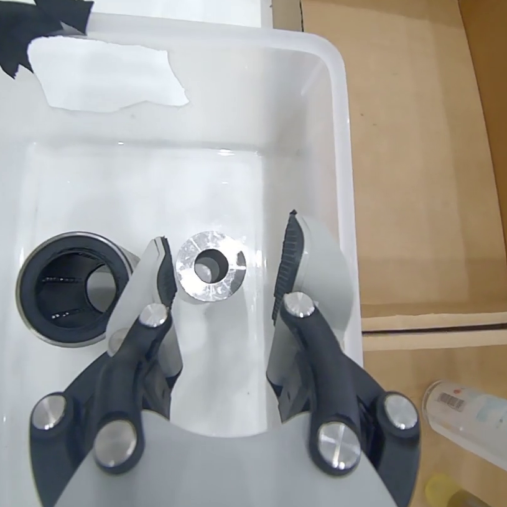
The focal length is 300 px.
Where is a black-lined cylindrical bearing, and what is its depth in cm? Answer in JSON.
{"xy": [68, 288], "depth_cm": 15.6}
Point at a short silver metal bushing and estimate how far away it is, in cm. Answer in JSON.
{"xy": [213, 265], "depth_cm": 16.7}
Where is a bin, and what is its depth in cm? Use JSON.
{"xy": [226, 36], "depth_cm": 13.2}
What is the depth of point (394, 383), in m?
0.216
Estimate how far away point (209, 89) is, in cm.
16.4
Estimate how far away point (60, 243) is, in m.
0.136
